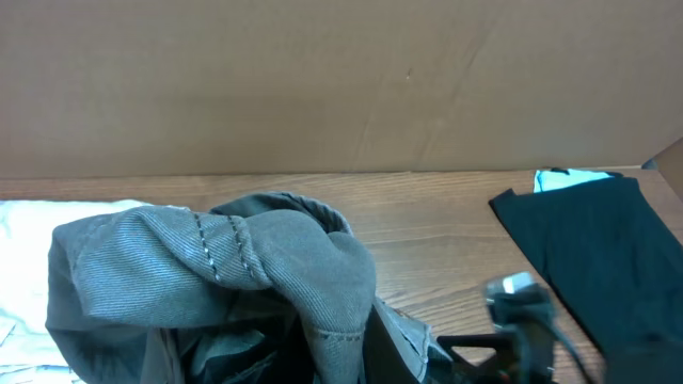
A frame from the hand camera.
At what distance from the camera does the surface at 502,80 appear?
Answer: 58.0 centimetres.
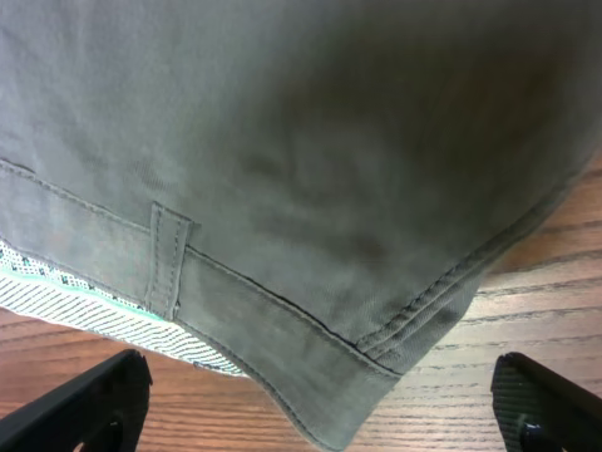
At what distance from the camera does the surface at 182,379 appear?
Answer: 16.4 centimetres.
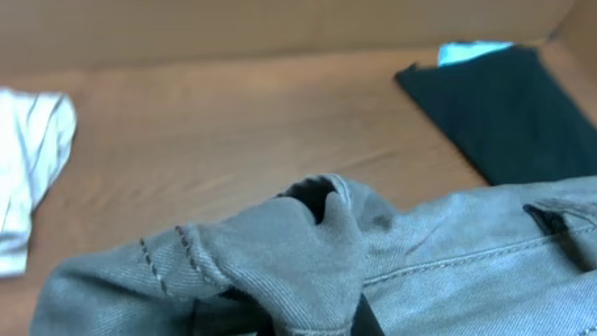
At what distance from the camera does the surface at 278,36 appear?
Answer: 81.1 centimetres.
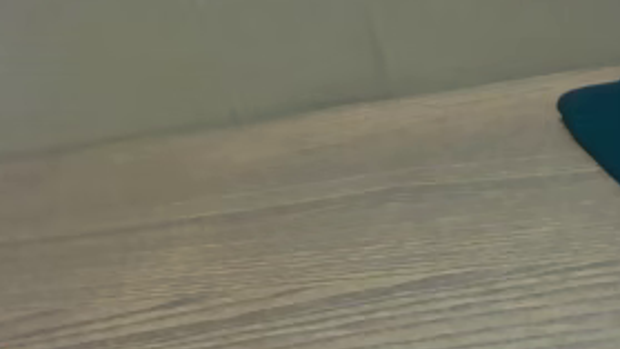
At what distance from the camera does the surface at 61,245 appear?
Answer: 56.2 centimetres.
